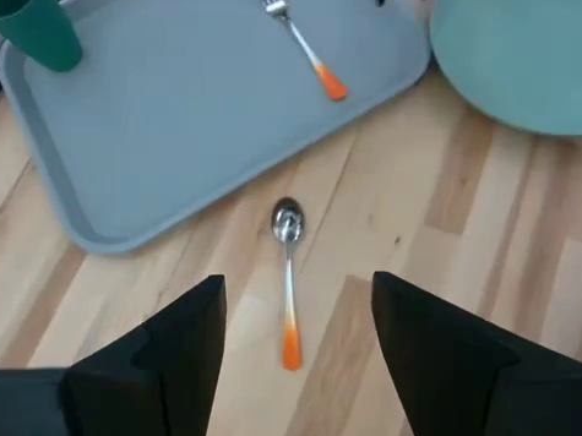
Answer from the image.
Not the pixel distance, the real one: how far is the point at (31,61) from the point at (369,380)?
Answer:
55.2 cm
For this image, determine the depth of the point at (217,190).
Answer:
40.4 cm
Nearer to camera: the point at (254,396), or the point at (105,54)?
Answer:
the point at (254,396)
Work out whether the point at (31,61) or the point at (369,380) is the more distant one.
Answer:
the point at (31,61)
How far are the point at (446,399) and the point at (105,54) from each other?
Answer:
54.9 cm
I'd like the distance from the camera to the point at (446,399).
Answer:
7.3 cm
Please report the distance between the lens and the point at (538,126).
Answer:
41.0 cm
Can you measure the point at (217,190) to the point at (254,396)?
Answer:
20.2 cm
